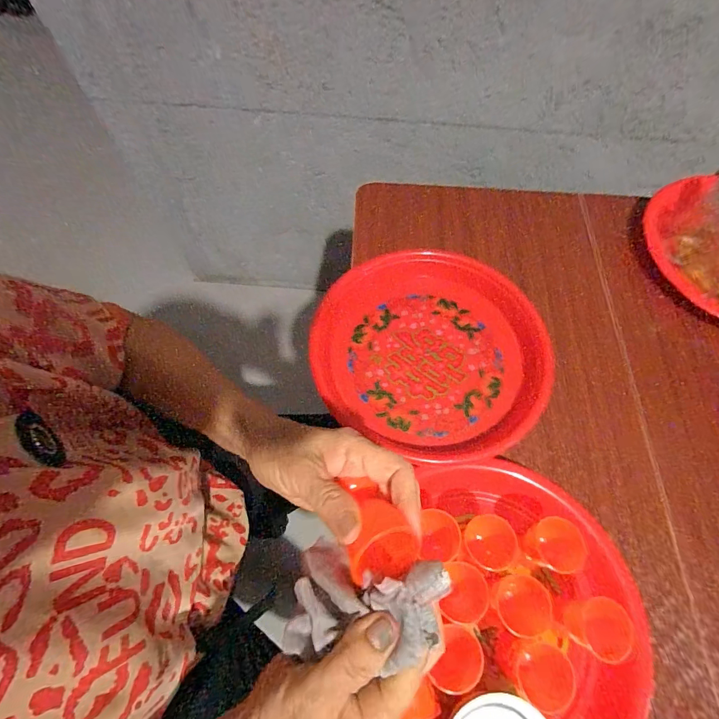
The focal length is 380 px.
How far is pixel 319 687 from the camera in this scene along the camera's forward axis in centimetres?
18.5

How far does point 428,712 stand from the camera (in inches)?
10.58

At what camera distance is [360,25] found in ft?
1.893

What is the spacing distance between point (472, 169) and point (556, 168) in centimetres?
15.6

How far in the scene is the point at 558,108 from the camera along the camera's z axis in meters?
0.656

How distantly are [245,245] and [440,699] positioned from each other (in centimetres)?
97.2

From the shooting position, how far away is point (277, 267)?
1.061 m

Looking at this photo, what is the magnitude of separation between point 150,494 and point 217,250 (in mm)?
850

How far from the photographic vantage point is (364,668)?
0.187 m

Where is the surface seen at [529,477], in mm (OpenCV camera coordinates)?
(162, 113, 360)

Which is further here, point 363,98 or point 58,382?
point 363,98

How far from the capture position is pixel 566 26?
1.848 ft

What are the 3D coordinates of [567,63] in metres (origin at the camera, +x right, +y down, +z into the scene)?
(0.317, -0.447, 0.601)

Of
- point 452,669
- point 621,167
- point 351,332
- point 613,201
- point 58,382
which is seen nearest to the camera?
point 58,382

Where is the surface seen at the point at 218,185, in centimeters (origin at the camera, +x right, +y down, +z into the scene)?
(-29.9, -36.8, 84.3)

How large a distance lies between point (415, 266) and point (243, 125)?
1.602ft

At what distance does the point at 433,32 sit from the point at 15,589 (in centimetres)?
75.7

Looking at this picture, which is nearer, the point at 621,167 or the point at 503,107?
the point at 503,107

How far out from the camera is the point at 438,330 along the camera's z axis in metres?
0.455

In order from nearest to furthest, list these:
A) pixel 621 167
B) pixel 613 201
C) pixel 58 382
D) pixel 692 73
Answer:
pixel 58 382 → pixel 613 201 → pixel 692 73 → pixel 621 167

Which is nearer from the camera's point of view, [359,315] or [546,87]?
[359,315]

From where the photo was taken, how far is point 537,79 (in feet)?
2.047

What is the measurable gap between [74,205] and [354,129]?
2.177ft
